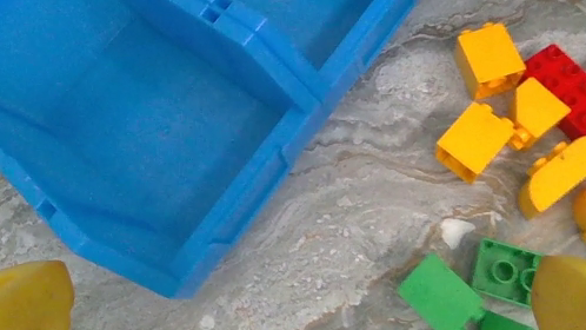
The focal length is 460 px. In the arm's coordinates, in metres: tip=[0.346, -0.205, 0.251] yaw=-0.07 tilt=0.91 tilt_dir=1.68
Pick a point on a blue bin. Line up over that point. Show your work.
Blue bin: at (150, 66)
Spot straight below the gripper: (381, 316)
Gap right in the picture ≈ -0.181 m
Gap up in the picture ≈ 0.201 m
Picture right, in the arm's axes = (cos(yaw), sin(yaw)) = (cos(-0.07), sin(-0.07)) = (0.998, -0.070)
Picture up, in the arm's axes = (-sin(yaw), cos(yaw)) = (0.070, 0.998)
Move = gap right × picture right + gap up × picture up = -0.181 × (0.998, -0.070) + 0.201 × (0.070, 0.998) = (-0.167, 0.213) m
Target = tip + move = (0.346, -0.205) + (-0.167, 0.213) = (0.179, 0.008) m
Distance to move = √((-0.167)² + 0.213²) = 0.271 m
Lined up to begin with (within 0.02 m)? 0.271 ≥ 0.02, so no
